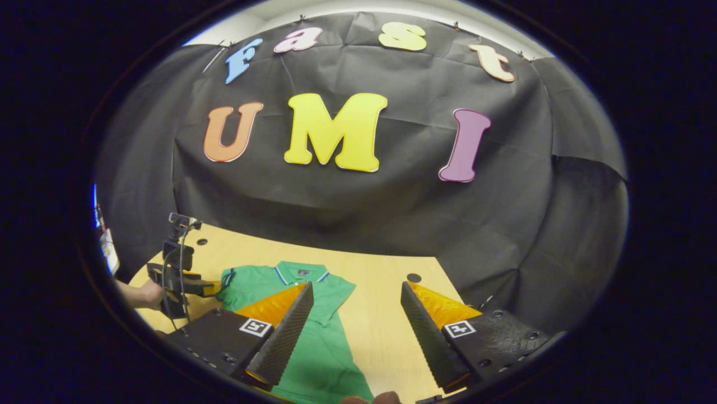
depth check: point (301, 234) beyond point (406, 307)? yes
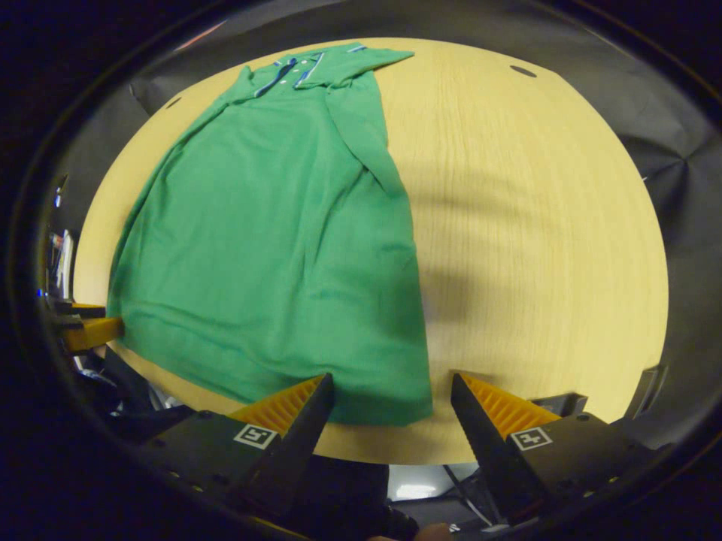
depth check: point (560, 284) beyond point (315, 145)? no
